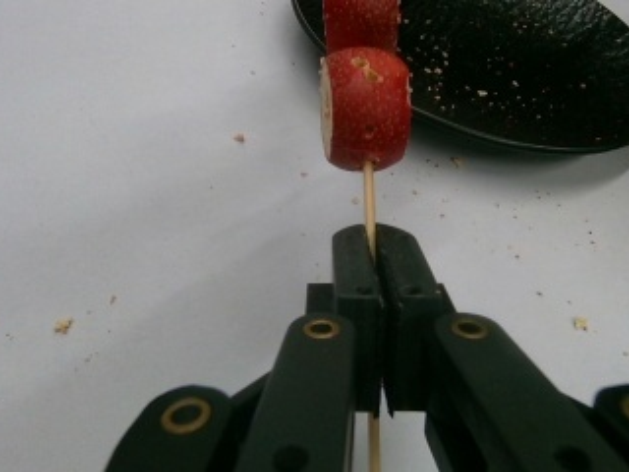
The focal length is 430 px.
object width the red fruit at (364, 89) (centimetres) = 1.9
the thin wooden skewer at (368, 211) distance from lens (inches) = 3.9
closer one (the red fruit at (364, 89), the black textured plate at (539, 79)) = red fruit
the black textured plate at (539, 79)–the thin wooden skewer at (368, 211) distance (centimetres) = 19.1
